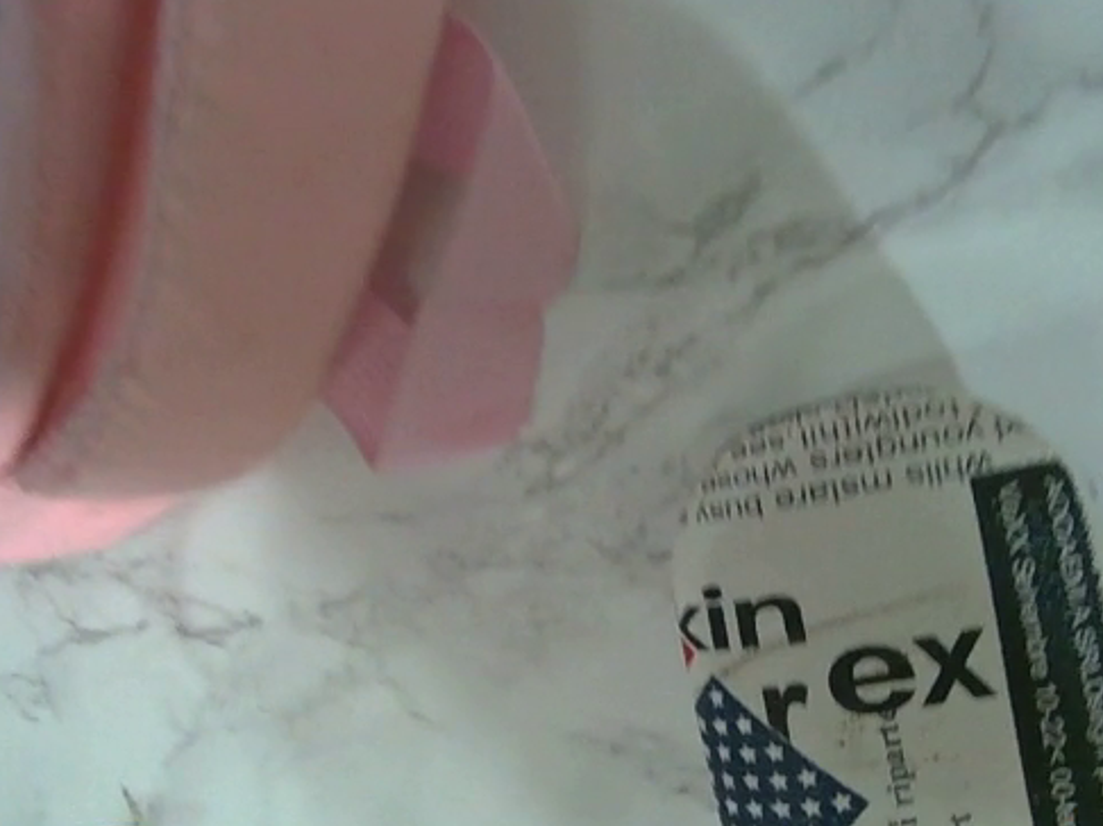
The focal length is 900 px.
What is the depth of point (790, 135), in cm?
14.7
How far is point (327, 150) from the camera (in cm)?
13.4
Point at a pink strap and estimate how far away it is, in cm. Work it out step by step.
Pixel: (432, 382)
Edges: (407, 464), (524, 109)
Span in the image = sqrt((524 - 407)^2 + (464 - 109)^2) = 374 px
True span: about 7.3 cm
Distance from the camera = focal length * true span / span in the image = 900 * 7.3 / 374 = 17.6 cm
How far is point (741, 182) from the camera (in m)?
0.151
